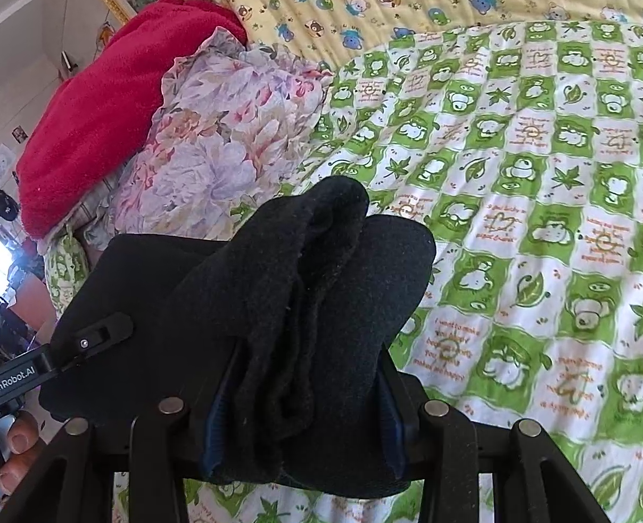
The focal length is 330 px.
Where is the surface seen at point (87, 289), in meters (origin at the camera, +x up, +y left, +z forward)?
(-0.022, 0.180, 0.205)

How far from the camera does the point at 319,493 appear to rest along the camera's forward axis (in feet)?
0.520

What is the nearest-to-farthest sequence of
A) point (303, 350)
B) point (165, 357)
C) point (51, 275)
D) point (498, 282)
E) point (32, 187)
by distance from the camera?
point (303, 350), point (165, 357), point (498, 282), point (32, 187), point (51, 275)

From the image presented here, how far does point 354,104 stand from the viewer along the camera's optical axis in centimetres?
40.8

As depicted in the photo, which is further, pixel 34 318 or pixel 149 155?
pixel 34 318

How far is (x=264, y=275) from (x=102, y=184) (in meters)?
0.526

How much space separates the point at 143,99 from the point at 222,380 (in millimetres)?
515

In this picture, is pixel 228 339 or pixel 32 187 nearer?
pixel 228 339

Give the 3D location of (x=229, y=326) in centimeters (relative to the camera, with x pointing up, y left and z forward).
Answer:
(-2.4, 3.4, 11.5)

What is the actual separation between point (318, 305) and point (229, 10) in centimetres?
59.0

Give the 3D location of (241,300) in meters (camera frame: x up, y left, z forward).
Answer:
(-0.014, 0.028, 0.113)

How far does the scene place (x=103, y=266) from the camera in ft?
0.708

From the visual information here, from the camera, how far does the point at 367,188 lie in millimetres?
313

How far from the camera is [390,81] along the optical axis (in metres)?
0.384

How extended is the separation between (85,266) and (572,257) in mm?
655

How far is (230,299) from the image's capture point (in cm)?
11.7

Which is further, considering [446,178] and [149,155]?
[149,155]

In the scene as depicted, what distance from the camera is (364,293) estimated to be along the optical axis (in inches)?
4.64

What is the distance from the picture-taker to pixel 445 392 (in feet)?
0.546

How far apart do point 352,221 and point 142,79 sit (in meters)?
0.507

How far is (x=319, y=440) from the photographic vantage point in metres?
0.095

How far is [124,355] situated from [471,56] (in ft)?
1.428

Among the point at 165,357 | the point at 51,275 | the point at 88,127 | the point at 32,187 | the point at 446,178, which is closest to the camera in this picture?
the point at 165,357
